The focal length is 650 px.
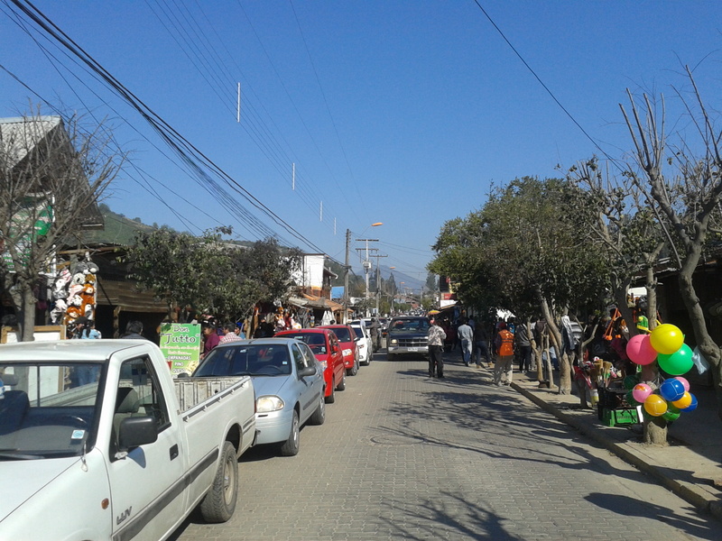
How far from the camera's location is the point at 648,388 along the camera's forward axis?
8.66 metres

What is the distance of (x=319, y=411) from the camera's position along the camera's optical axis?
1170 cm

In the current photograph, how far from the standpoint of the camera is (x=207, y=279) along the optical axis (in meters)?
15.5

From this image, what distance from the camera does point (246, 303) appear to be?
66.8 feet

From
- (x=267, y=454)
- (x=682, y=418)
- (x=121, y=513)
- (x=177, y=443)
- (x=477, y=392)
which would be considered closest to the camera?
(x=121, y=513)

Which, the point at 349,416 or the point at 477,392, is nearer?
the point at 349,416

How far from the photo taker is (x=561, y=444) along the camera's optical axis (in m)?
9.97

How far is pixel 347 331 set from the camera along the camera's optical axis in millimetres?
22688

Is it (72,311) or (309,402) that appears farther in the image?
(72,311)

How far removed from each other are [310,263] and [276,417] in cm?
4529

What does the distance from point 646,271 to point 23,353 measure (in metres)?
8.82

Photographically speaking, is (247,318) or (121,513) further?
(247,318)

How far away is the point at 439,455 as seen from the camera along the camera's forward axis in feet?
30.0

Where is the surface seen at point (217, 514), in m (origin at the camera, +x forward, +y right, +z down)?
(6.05, -1.33, 2.26)

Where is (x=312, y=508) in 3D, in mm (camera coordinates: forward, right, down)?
(6695, -495, 2439)

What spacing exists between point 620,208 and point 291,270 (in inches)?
609

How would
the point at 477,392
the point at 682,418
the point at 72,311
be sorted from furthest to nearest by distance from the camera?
the point at 477,392 > the point at 72,311 > the point at 682,418

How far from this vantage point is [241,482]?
25.5 feet

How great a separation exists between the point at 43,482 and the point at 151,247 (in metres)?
12.0

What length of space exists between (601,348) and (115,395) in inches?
403

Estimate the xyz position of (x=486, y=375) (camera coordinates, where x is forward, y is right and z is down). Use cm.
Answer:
(2162, 417, 348)

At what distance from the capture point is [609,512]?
21.3ft

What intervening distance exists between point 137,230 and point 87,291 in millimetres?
2321
